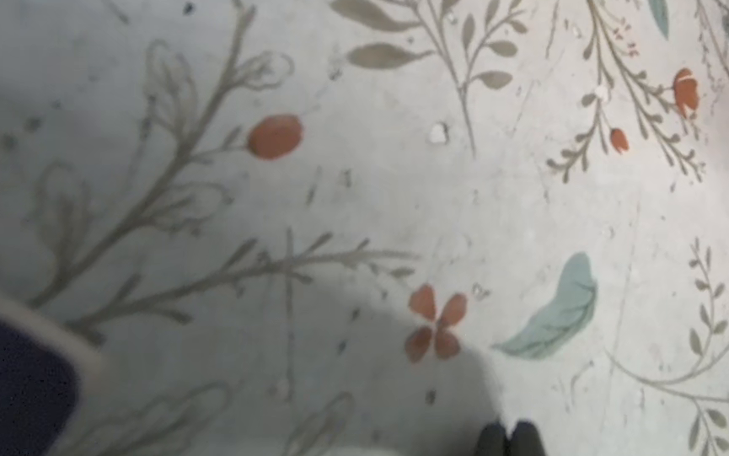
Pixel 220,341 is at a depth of 0.084 m.
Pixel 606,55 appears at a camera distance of 0.115 m.
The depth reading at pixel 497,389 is 0.104 m.
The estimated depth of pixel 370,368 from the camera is 0.093 m.
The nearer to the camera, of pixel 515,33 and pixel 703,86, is pixel 515,33.
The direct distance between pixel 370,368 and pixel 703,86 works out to 0.109 m.
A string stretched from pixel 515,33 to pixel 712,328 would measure 0.088 m.
